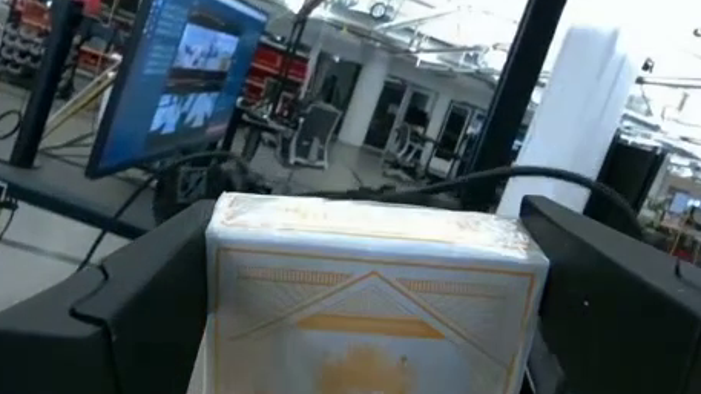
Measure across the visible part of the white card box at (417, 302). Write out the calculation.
Actual size ≈ 6.1 cm
Endpoints: (210, 297), (537, 305)
Size in the image = √((537 - 210)² + (305 - 297)²) = 327 px
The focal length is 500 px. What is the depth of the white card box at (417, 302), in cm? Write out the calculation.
Depth = focal length · actual size / size in the image = 500 · 6.1 / 327 = 9.3 cm
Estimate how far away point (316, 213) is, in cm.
9.7
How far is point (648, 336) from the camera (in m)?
0.07
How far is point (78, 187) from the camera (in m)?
1.13
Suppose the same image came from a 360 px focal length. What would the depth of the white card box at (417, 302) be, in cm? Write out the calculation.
Depth = focal length · actual size / size in the image = 360 · 6.1 / 327 = 6.7 cm
